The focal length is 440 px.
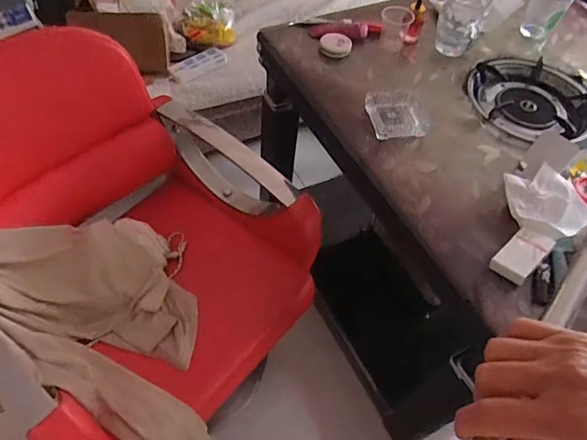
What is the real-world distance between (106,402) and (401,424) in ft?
2.318

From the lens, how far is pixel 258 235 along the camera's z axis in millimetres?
1001

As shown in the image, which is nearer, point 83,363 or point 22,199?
point 83,363

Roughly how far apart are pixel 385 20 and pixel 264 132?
1.457ft

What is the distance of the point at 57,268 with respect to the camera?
87.7cm

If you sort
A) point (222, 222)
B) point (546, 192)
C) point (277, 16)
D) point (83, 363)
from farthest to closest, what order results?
1. point (277, 16)
2. point (222, 222)
3. point (83, 363)
4. point (546, 192)

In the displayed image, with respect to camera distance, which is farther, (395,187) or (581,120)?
(581,120)

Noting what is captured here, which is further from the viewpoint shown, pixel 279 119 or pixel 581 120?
pixel 279 119

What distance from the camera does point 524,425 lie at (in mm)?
238

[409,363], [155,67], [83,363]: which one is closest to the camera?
[83,363]

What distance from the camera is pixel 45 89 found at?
84.9 centimetres

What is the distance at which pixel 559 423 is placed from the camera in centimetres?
22.7

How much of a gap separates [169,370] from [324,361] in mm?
568

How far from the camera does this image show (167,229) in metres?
1.069

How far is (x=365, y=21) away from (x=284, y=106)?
0.871ft

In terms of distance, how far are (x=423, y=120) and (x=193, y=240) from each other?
56.8 centimetres

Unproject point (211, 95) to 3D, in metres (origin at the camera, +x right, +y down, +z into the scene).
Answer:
(-0.254, -0.385, 1.371)

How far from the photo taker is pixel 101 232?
3.042 feet

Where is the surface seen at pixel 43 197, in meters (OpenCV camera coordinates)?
(-0.525, -0.048, 0.933)

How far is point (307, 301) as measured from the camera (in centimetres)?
102.3

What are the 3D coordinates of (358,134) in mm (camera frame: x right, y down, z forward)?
(129, -168, 879)

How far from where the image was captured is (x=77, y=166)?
3.166 feet

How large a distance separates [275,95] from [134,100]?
0.336 meters
